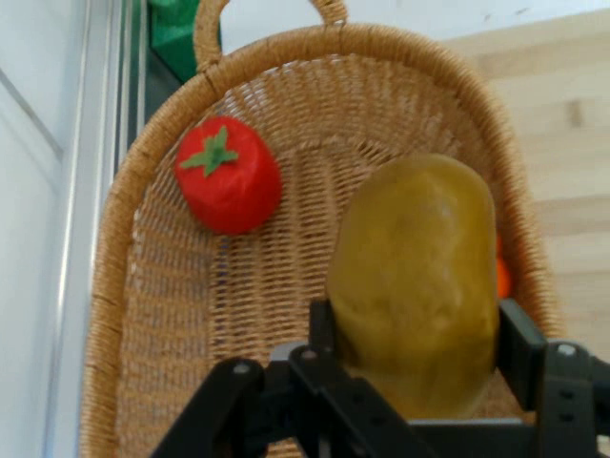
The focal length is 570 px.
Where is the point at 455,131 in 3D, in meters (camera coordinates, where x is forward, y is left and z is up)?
(0.365, -0.094, 0.062)

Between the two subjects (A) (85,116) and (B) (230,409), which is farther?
(A) (85,116)

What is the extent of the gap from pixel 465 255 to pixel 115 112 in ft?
1.662

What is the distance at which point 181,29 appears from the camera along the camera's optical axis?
67.1 cm

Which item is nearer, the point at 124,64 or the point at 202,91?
the point at 202,91

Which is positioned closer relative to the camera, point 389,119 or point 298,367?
point 298,367

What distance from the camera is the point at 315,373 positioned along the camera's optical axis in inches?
4.97

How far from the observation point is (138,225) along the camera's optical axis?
1.306ft

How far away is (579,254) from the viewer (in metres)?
0.349

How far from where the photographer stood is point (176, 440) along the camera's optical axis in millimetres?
104

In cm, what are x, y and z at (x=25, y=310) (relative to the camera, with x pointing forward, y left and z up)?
(49.6, 23.8, -7.0)

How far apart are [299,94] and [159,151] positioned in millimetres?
108

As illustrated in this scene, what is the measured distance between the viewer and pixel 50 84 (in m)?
0.594

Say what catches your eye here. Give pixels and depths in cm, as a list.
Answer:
- potato (414, 286): 15.8 cm
- tomato (229, 177): 36.5 cm

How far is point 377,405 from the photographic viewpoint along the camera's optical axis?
106 millimetres

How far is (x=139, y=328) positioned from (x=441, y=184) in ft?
0.883

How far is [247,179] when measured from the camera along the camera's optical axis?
36.7cm

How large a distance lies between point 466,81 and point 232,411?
0.268 metres
